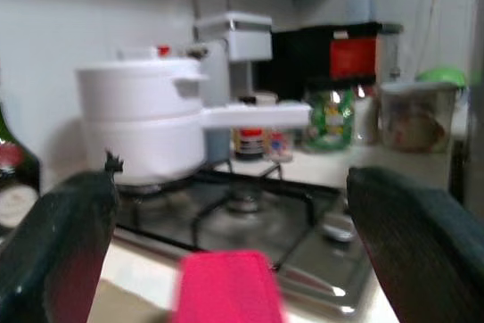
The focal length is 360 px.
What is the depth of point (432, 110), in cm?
72.6
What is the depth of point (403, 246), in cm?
7.4
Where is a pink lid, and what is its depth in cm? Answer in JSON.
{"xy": [226, 299], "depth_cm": 21.9}
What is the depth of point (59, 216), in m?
0.068
